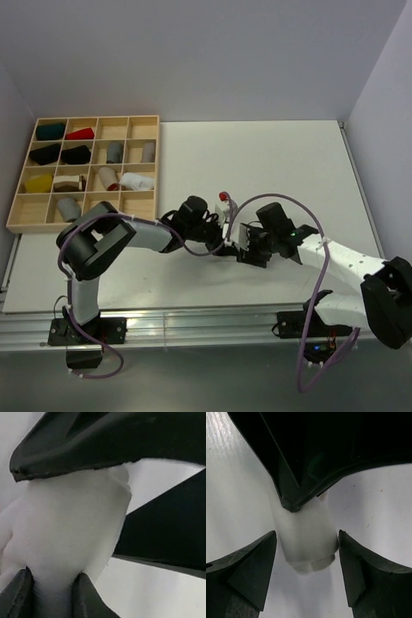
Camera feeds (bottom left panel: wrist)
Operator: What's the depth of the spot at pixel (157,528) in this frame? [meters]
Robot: Its depth is about 0.163 meters.
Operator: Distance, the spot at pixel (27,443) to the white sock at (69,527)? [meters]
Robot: That's roughly 0.035 meters.
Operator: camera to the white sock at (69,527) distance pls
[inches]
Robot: The camera is 5.4 inches from the white sock at (69,527).
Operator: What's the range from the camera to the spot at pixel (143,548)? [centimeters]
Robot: Somewhere near 16.1 centimeters.
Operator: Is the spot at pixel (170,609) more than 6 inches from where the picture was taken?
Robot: yep
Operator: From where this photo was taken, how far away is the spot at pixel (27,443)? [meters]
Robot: The spot at pixel (27,443) sits about 0.138 meters away.
